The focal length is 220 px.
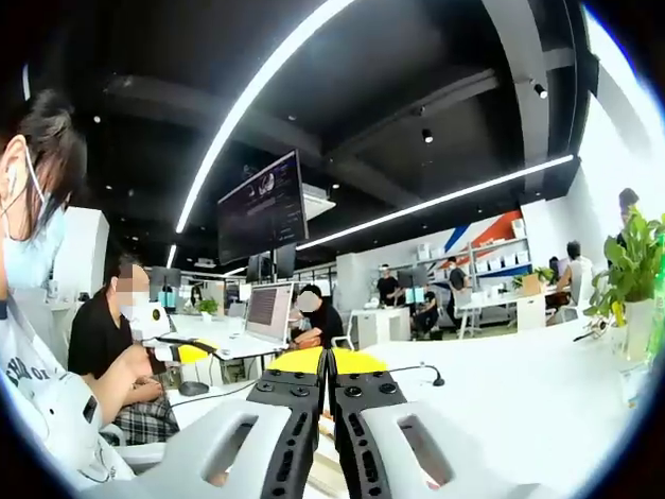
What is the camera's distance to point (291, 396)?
0.065m

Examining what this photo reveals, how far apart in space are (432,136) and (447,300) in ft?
11.513

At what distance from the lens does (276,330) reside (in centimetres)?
81.1

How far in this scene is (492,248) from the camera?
4211 millimetres

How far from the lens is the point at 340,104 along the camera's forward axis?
2.269 metres

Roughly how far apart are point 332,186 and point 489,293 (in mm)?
3075

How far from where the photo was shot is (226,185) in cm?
342.2

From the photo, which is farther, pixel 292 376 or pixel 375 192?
pixel 375 192

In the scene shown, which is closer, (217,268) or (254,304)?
(254,304)

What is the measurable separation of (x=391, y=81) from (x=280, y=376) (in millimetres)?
2701

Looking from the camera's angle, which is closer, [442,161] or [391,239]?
[442,161]

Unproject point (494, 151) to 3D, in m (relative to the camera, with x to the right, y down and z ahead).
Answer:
(2.701, -1.607, 2.703)

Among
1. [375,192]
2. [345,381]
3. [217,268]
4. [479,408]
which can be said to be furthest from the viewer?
[217,268]

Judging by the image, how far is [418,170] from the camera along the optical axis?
3441mm

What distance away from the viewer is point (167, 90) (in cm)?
139.8

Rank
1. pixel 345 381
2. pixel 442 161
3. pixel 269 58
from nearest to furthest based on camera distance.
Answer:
pixel 345 381 → pixel 269 58 → pixel 442 161

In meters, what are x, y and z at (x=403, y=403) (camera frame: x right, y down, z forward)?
(0.024, 0.052, 0.059)

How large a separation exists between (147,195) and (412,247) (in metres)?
6.185

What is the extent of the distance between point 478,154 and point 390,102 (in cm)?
186.6

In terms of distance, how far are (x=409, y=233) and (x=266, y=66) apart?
510.2cm

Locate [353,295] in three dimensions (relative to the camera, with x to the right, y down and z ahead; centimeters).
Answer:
(53.5, 116.3, 552.8)

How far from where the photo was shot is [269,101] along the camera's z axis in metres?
2.141

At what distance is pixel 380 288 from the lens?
4828 mm
